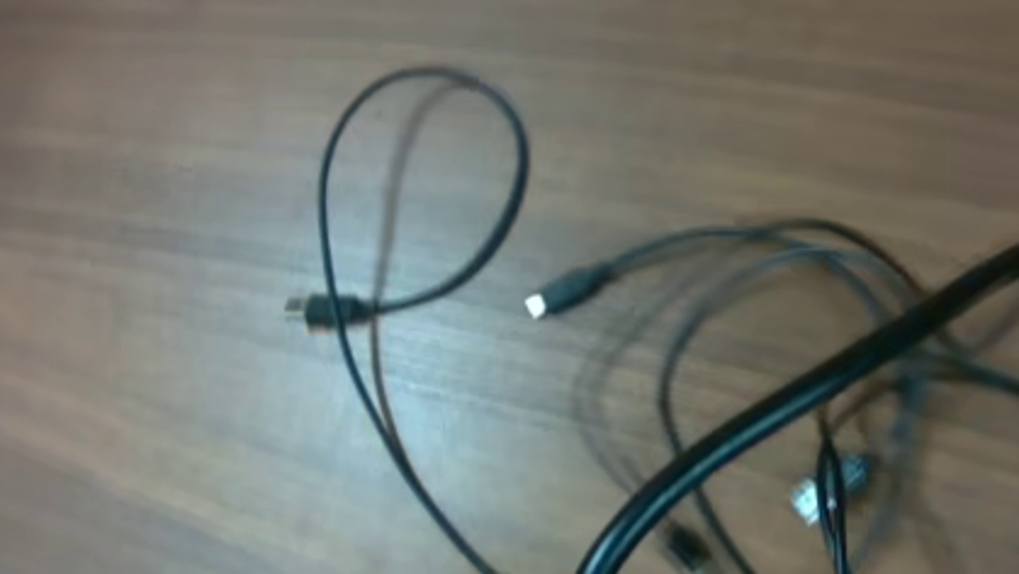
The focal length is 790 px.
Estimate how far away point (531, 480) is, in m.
0.36
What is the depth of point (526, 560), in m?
0.35
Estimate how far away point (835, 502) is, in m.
0.32
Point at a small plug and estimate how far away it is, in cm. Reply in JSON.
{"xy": [575, 285], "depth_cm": 37.2}
